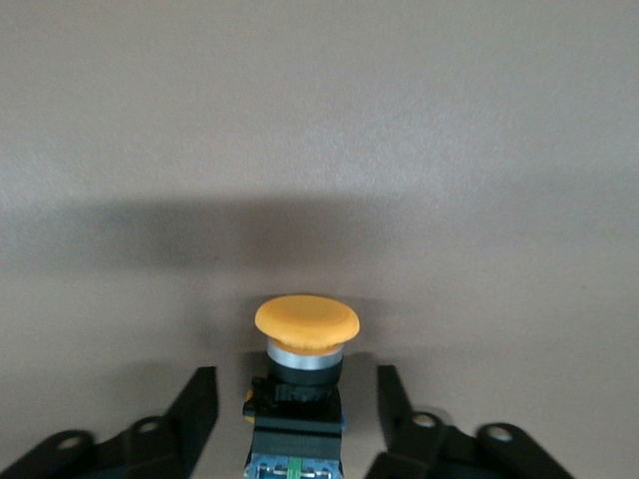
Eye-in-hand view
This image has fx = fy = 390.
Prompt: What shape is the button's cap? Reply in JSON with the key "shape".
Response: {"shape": "round, mushroom-like dome"}

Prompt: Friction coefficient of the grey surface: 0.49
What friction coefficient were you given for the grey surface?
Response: 0.49

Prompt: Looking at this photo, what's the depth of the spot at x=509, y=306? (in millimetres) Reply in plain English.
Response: Close to 165 millimeters.

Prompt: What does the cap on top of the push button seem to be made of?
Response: Smooth plastic

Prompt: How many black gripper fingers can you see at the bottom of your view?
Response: There are two black gripper fingers in view.

